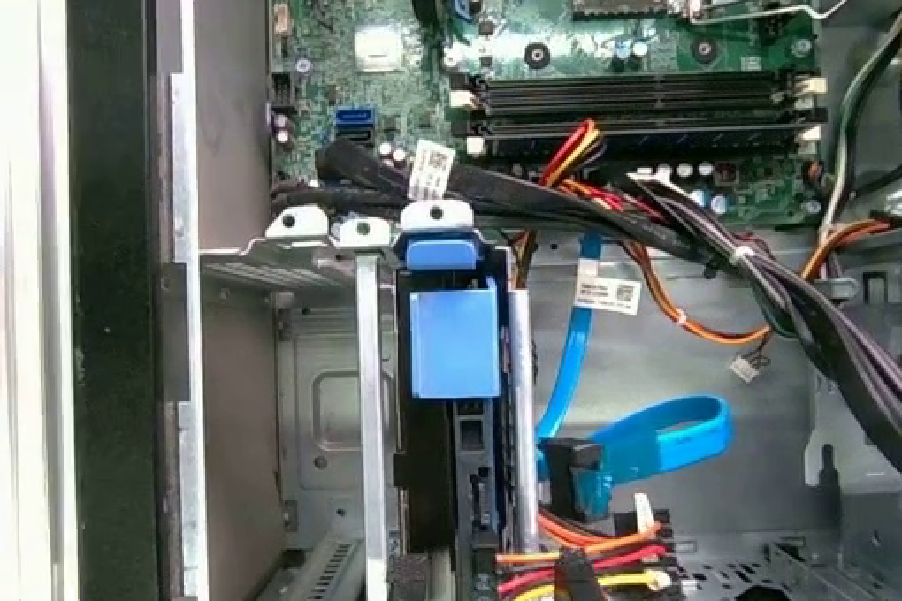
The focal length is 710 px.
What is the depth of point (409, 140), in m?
0.313
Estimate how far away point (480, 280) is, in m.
0.185
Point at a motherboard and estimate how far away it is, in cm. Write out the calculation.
Location: (474, 15)
Edges: (271, 52), (814, 52)
Span in pixels = 814 − 271 = 543 px
Real span ≈ 24.2 cm
Depth = focal length × real span / span in pixels = 710 × 24.2 / 543 = 31.6 cm
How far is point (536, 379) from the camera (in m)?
0.324
